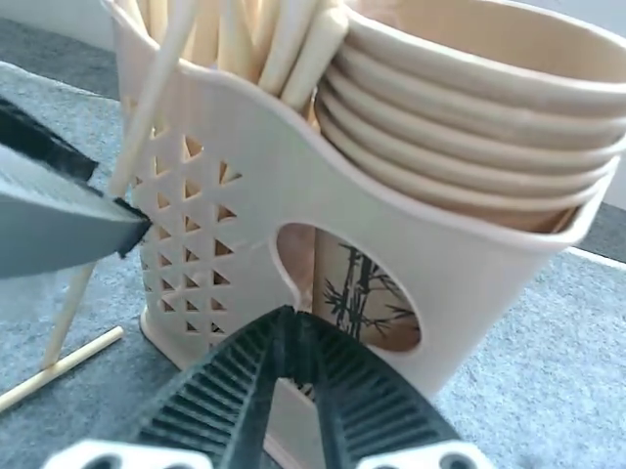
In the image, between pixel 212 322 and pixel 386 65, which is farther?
pixel 212 322

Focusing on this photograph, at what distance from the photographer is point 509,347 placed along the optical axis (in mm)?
274

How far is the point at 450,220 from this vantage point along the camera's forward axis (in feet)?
0.276

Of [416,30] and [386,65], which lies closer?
[386,65]

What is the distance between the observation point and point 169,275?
0.180 metres

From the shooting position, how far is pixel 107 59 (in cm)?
44.2

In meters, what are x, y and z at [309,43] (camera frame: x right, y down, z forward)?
(-0.003, -0.038, 0.088)

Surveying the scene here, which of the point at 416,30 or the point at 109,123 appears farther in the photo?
the point at 109,123

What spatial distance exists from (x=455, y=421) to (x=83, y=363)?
18.5 centimetres

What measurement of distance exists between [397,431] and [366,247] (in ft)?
0.131

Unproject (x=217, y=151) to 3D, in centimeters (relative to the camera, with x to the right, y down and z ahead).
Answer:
(-2.9, -2.3, 12.2)

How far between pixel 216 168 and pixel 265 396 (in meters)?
0.065

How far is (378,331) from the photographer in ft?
0.409

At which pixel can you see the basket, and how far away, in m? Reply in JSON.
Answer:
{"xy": [255, 166], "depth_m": 0.115}

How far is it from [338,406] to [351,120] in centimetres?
5.7

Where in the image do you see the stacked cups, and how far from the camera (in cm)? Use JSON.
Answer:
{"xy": [469, 108], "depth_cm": 7.5}

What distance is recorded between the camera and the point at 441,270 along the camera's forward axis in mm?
93

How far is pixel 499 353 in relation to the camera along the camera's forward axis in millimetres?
268

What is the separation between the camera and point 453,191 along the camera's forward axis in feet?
0.277
